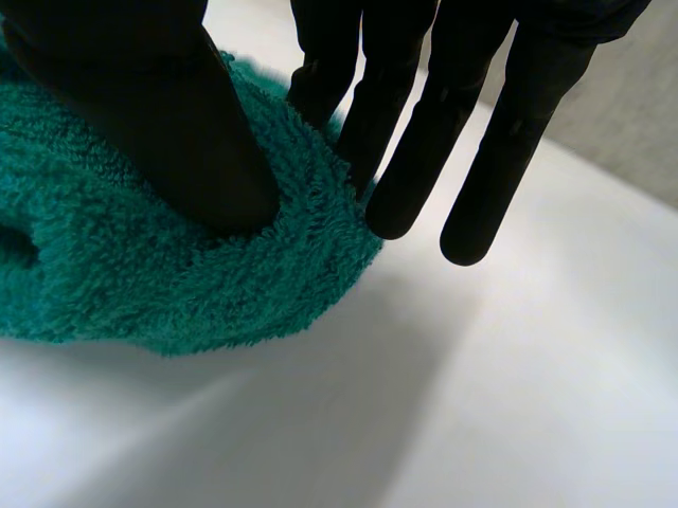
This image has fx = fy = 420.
What is the distance between the camera and the spot at pixel <323, 415>? about 17.3 centimetres
So how far is the spot at pixel <635, 201> from the spot at pixel <275, 394>? about 51.4 centimetres
depth of the spot at pixel <433, 163> about 12.9 centimetres
